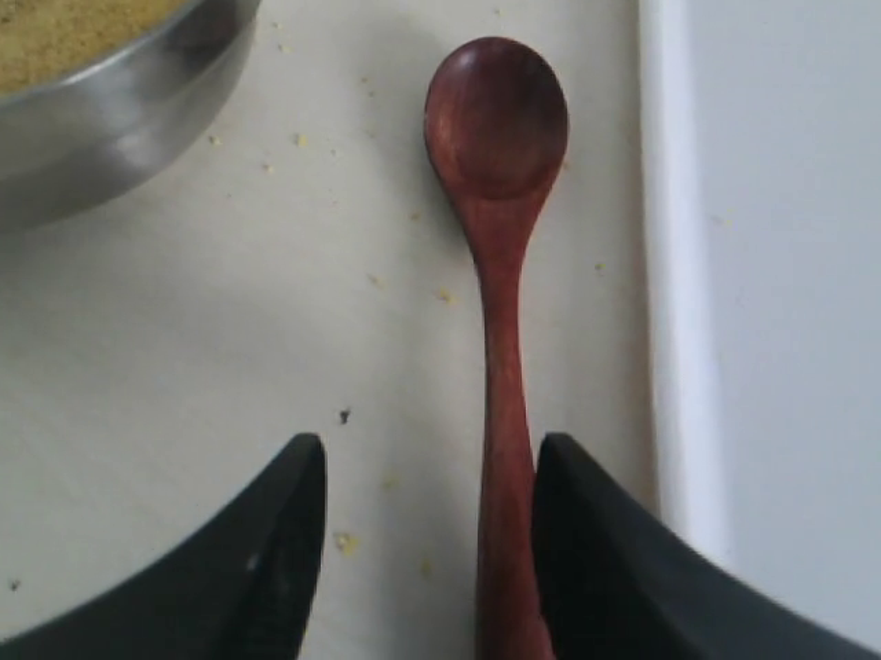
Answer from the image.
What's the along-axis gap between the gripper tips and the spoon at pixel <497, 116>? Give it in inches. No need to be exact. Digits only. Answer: 4
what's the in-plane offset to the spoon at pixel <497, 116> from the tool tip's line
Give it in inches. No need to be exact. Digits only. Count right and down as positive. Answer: (+1, -2)
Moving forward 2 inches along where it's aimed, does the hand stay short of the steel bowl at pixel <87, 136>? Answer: No
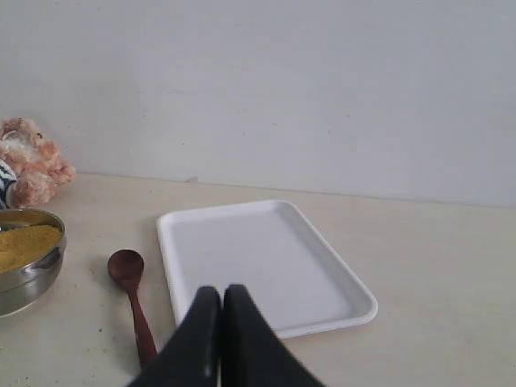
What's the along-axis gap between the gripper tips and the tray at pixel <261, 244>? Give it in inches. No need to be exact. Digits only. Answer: 16
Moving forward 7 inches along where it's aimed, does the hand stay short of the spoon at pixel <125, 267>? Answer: Yes
